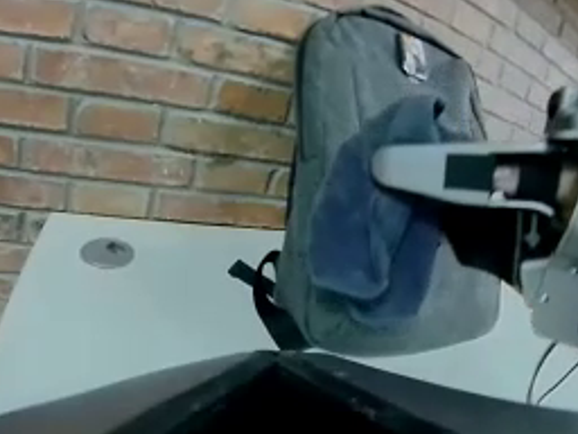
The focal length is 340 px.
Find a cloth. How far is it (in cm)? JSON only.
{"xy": [393, 211], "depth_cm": 20.2}
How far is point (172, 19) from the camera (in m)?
0.395
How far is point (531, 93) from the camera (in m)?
0.648
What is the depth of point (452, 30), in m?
0.523
